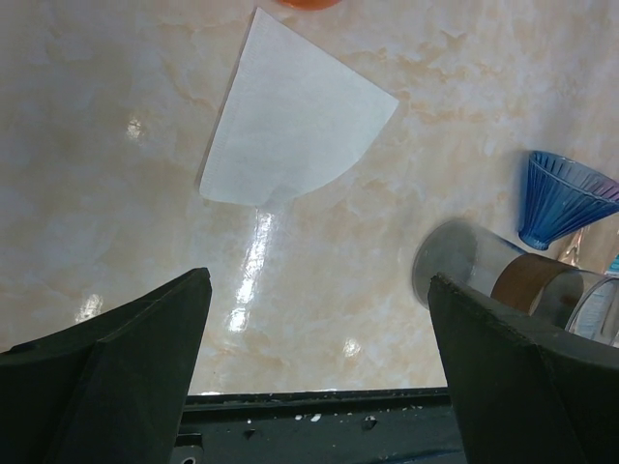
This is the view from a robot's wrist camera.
(1) What does the white paper filter at (302, 116) measure across? Tell me briefly.
Solution: The width across the white paper filter at (302, 116) works out to 3.7 in.
(2) Work out how far the white paper filter at (302, 116) is from the camera's viewpoint. Tell me briefly.
Solution: The estimated depth of the white paper filter at (302, 116) from the camera is 9.8 in.
